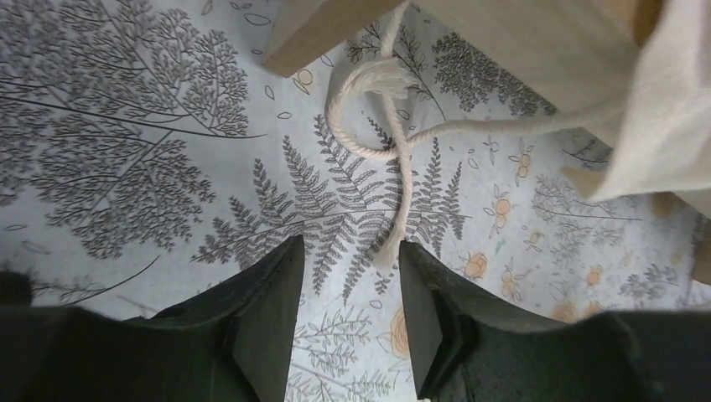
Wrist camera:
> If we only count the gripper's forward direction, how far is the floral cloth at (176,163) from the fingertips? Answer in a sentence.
The forward distance from the fingertips along the gripper's pointing direction to the floral cloth at (176,163) is 0.031 m.
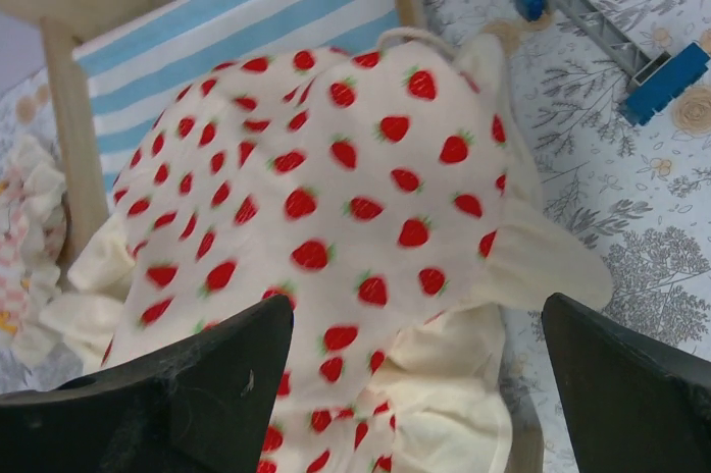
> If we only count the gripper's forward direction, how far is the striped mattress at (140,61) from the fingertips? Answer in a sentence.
The forward distance from the fingertips along the gripper's pointing direction to the striped mattress at (140,61) is 0.321 m.
